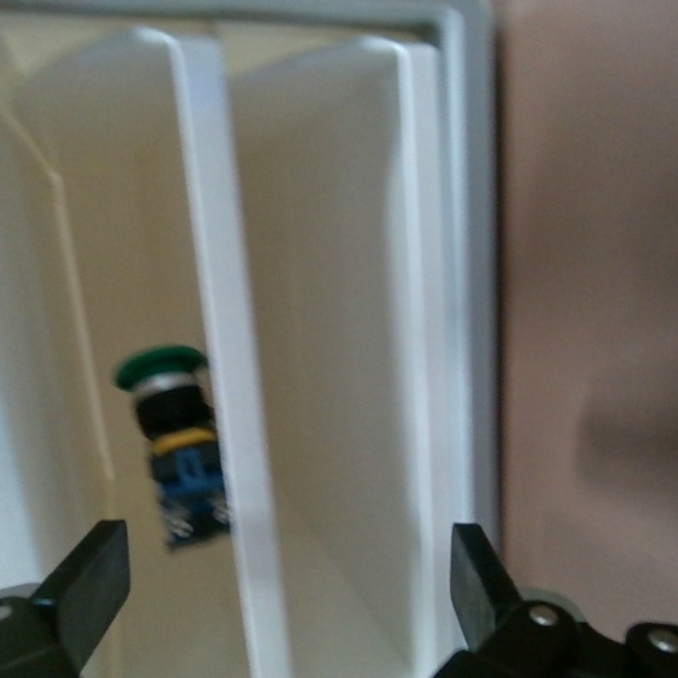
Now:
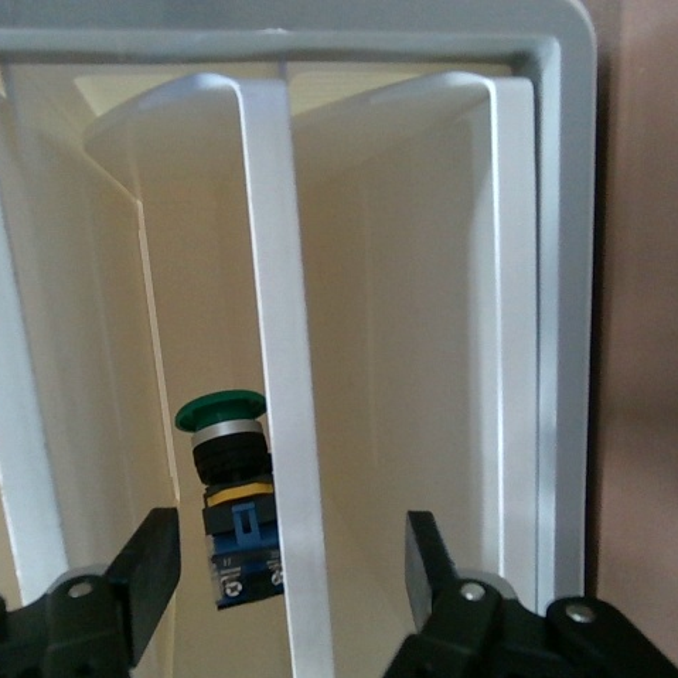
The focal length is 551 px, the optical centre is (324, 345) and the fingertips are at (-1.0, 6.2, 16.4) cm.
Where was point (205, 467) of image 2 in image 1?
[148, 420]
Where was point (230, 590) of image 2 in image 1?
[180, 532]
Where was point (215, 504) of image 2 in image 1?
[159, 451]
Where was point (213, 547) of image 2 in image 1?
[159, 491]
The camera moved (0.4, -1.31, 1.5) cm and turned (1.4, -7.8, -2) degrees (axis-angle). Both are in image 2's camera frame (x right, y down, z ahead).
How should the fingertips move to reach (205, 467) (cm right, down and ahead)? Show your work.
In image 1: (148, 420)
Lens distortion: small
Corrected for the turn = (148, 420) rotated by (-1.4, 7.8, 2) degrees = (225, 426)
Shift in y = 426 - 467 = -41 px
Pixels from centre = 426 - 345 = 81 px
Depth = (focal length · move down - pixels from centre · move ahead) / shift = (551 · (-1.31) - 81 · 1.5) / (-41) = (-721.81 - 121.5) / (-41) = -843.31 / (-41) = 20.6 cm
Right of the camera = (x - centre x) · depth / focal length = (205 - 324) · 20.6 / 551 = -4.4 cm
Down from the camera = (y - centre y) · depth / focal length = (467 - 345) · 20.6 / 551 = 4.6 cm
From the fingertips = (right, down, depth) - fingertips = (-4.4, 4.6, 20.6) - (-1.0, 6.2, 16.4) = (-3.4, -1.6, 4.2) cm
Between the fingers? no
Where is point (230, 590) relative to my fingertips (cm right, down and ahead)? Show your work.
In image 1: (180, 532)
Lens distortion: small
Corrected for the turn = (180, 532) rotated by (-1.4, 7.8, 2) degrees = (250, 538)
Shift in y = 538 - 590 = -52 px
Pixels from centre = 538 - 345 = 193 px
Depth = (focal length · move down - pixels from centre · move ahead) / shift = (551 · (-1.31) - 193 · 1.5) / (-52) = (-721.81 - 289.5) / (-52) = -1011.31 / (-52) = 19.4 cm
Right of the camera = (x - centre x) · depth / focal length = (230 - 324) · 19.4 / 551 = -3.3 cm
Down from the camera = (y - centre y) · depth / focal length = (590 - 345) · 19.4 / 551 = 8.6 cm
From the fingertips = (right, down, depth) - fingertips = (-3.3, 8.6, 19.4) - (-1.0, 6.2, 16.4) = (-2.3, 2.4, 3.0) cm
Between the fingers? no
